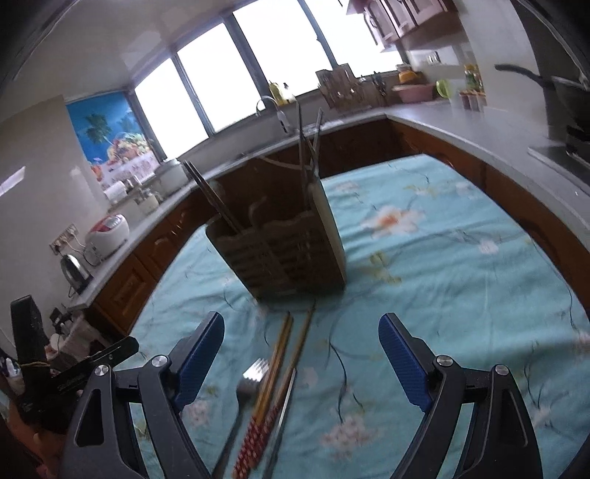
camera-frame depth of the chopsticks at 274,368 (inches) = 9.2
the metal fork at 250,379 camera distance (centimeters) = 22.9
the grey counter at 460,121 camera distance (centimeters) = 55.2
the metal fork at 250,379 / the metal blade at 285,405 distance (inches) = 2.3
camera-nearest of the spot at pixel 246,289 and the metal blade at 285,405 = metal blade at 285,405
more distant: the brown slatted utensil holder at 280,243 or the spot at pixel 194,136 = spot at pixel 194,136
